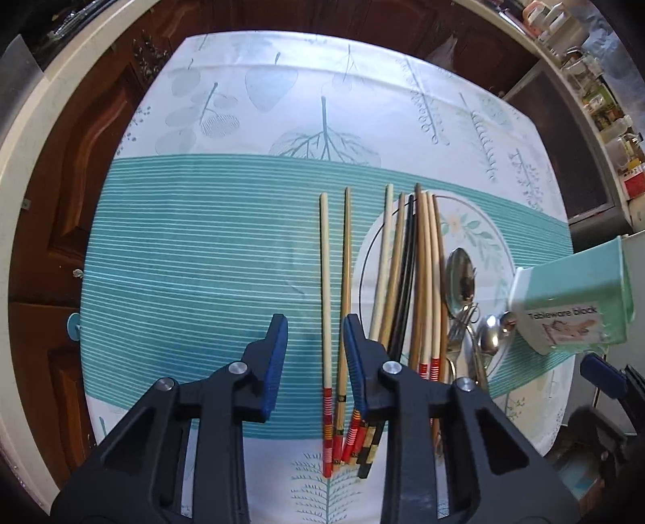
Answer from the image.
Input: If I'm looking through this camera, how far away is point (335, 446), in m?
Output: ~0.163 m.
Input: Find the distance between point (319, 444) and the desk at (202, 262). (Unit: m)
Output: ~0.190 m.
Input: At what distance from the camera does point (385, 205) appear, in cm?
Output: ~23.0 cm.
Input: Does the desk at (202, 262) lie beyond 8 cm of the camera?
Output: Yes.
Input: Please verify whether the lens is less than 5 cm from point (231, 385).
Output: No.
